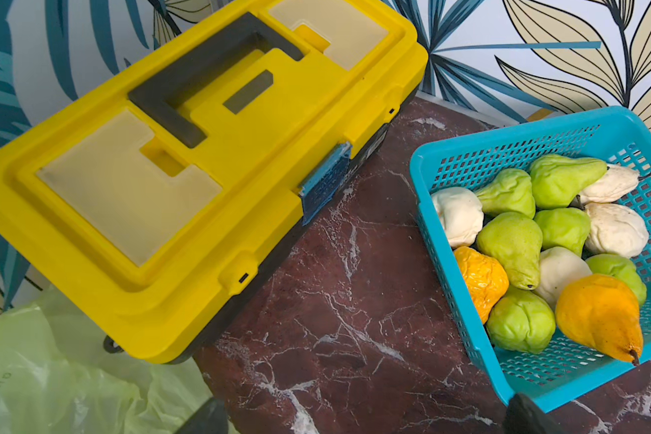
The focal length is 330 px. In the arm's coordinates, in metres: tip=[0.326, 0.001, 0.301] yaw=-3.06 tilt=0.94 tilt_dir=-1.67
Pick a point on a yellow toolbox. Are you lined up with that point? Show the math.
Yellow toolbox: pixel (200, 155)
Spot straight below the gripper: (302, 394)
Error right in the image ≈ -0.093 m
Error up in the image ≈ 0.145 m
Image right, in the arm's axes = (cos(yaw), sin(yaw)) = (cos(-3.06), sin(-3.06)) = (-0.997, -0.082)
Image up, in the arm's axes = (-sin(yaw), cos(yaw)) = (0.082, -0.997)
Move = error right * image right + error up * image up = -0.093 * (-0.997, -0.082) + 0.145 * (0.082, -0.997) = (0.105, -0.137) m
Goal = tip + move = (0.326, 0.001) + (0.105, -0.137) = (0.431, -0.136) m
Distance to move = sqrt(0.105^2 + (-0.137)^2) = 0.173 m
Lined up (within 0.02 m)? 0.173 >= 0.02, so no
